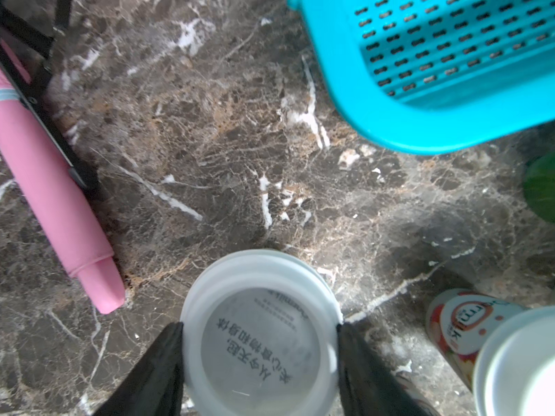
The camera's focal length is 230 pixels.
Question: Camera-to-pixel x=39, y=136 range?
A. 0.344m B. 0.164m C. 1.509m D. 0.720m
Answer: B

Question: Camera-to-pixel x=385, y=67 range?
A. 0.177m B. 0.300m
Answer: A

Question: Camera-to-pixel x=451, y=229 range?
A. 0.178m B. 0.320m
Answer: A

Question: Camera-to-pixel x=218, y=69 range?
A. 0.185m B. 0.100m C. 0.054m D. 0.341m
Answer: A

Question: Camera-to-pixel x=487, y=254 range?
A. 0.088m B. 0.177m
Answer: B

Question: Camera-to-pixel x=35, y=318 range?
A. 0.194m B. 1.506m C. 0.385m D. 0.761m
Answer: A

